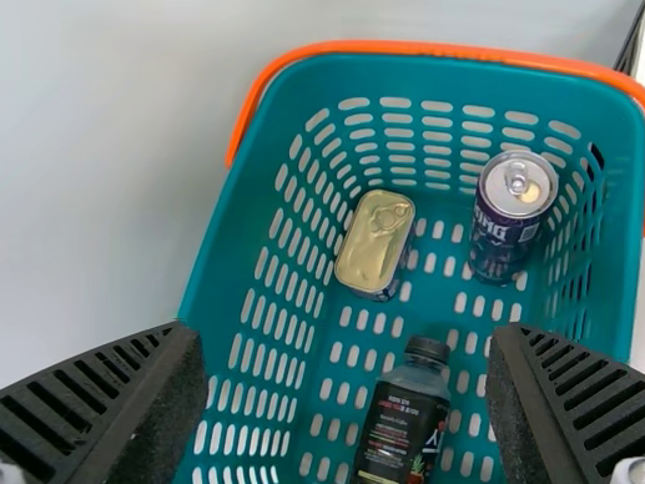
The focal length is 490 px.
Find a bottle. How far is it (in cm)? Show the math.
Position in the image: (408, 411)
Endpoints: (363, 425), (440, 448)
Apparent span = sqrt((440 - 363)^2 + (448 - 425)^2) = 80 px
Physical span ≈ 6.5 cm
Distance = focal length * physical span / apparent span = 490 * 6.5 / 80 = 39.8 cm
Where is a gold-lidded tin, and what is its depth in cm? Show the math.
Position in the image: (374, 250)
Endpoints: (360, 294), (392, 192)
Apparent span = sqrt((392 - 360)^2 + (294 - 192)^2) = 107 px
Physical span ≈ 10.7 cm
Distance = focal length * physical span / apparent span = 490 * 10.7 / 107 = 49.0 cm
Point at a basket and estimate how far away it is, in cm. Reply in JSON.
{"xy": [347, 119], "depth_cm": 41.9}
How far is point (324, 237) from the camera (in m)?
0.464
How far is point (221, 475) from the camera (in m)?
0.356
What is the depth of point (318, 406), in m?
0.478
